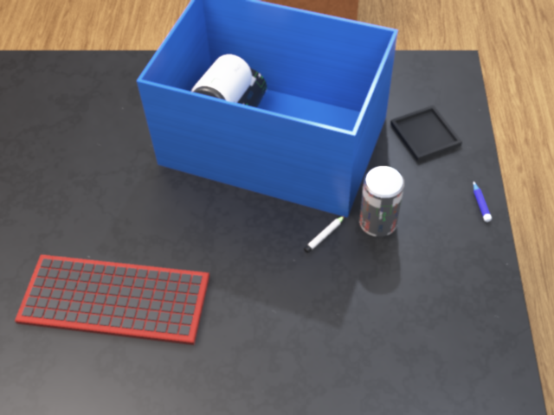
Depth reading at the jar at (225,79)?
Approximately 4.1 feet.
Depth reading at the surface at (326,113)?
Approximately 4.7 feet.
Depth reading at the can at (381,201)?
Approximately 3.8 feet.
Depth reading at the keyboard at (115,299)?
Approximately 3.9 feet.
Depth reading at the marker at (481,203)?
Approximately 4.2 feet.
